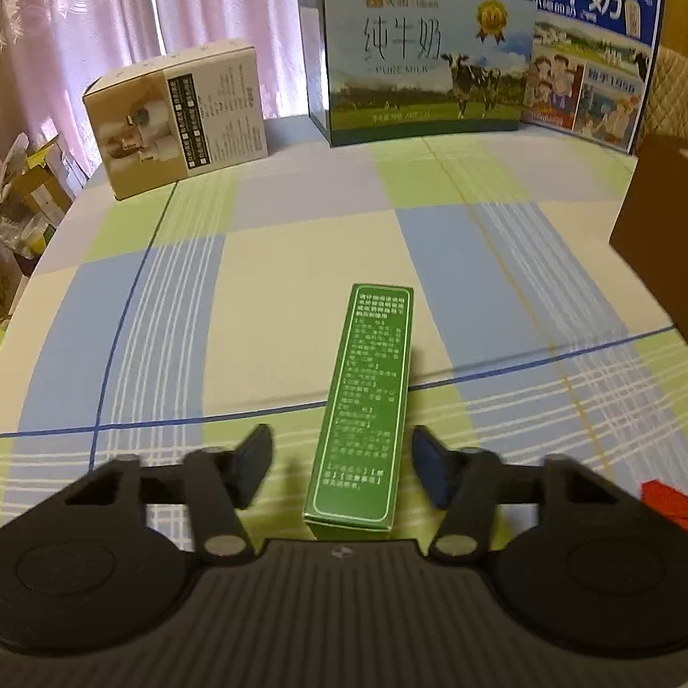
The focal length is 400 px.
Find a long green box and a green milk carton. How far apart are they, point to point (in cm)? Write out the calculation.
Long green box: pixel (374, 381), depth ≈ 15.2 cm
Green milk carton: pixel (422, 80), depth ≈ 36.5 cm
Gap in the image plane ≈ 31.0 cm
Depth gap = 36.5 − 15.2 = 21.3 cm
Distance = √(gap in the image plane² + depth gap²) = √(31.0² + 21.3²) = 37.6 cm
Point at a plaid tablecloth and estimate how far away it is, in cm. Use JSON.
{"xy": [168, 318], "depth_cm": 25.0}
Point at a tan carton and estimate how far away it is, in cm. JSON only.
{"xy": [183, 138], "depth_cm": 34.1}
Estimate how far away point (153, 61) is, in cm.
31.7
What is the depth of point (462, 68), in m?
0.361
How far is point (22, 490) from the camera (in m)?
0.168
